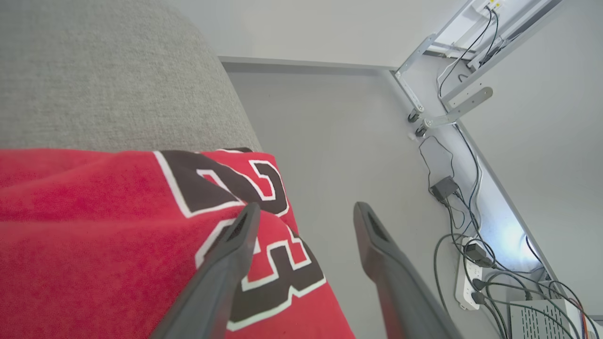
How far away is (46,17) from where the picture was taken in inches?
6.72

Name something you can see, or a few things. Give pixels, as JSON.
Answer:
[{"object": "power strip", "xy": [473, 273]}, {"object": "garment", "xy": [94, 226]}, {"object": "grey fabric table", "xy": [94, 70]}]
